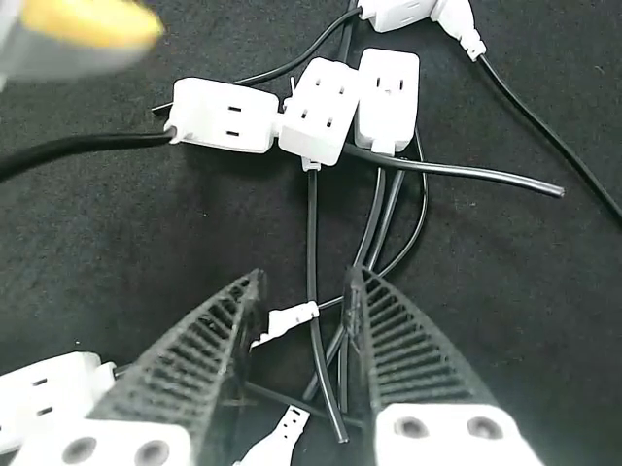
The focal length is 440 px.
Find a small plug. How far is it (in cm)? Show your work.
Pixel: (283, 323)
Endpoints: (276, 310), (287, 331)
Apparent size = sqrt((287 - 276)^2 + (331 - 310)^2) = 24 px
Actual size ≈ 1.1 cm
Depth = focal length * actual size / apparent size = 440 * 1.1 / 24 = 20.2 cm
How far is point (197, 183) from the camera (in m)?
0.226
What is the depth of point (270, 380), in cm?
20.1
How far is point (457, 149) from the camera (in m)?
0.235
